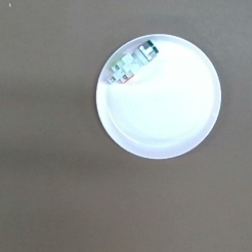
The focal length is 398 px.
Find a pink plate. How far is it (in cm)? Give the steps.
Position in the image: (170, 115)
Endpoints: (95, 96), (220, 96)
Size in pixels = 220 − 95 = 125 px
Physical size ≈ 18.6 cm
Depth = focal length × physical size / size in pixels = 398 × 18.6 / 125 = 59.2 cm
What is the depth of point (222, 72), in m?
0.595
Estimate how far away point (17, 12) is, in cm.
58.3
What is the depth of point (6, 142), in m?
0.623
